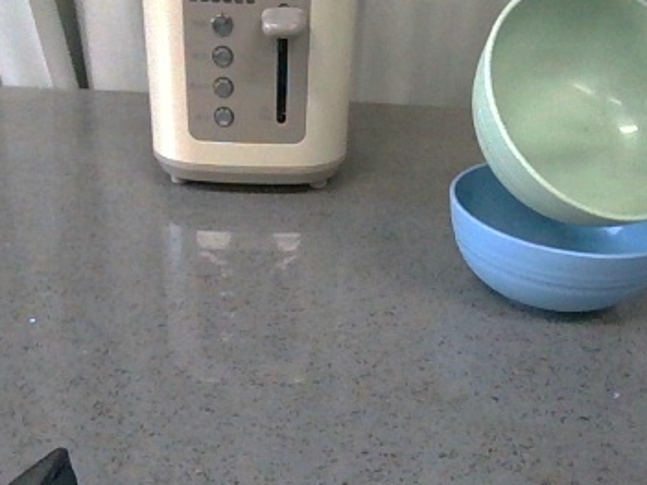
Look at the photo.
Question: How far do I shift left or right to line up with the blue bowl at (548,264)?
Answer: right 11.8 centimeters

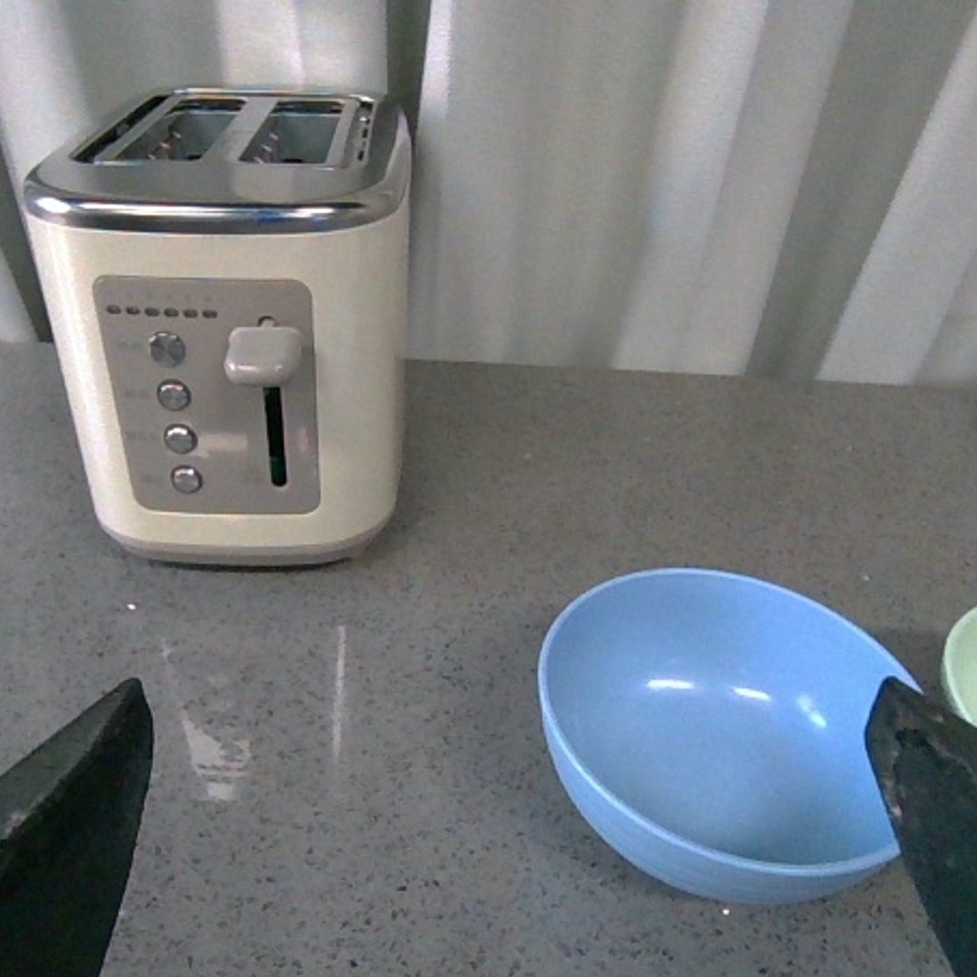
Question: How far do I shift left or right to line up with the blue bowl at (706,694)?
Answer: right 10.8 centimeters

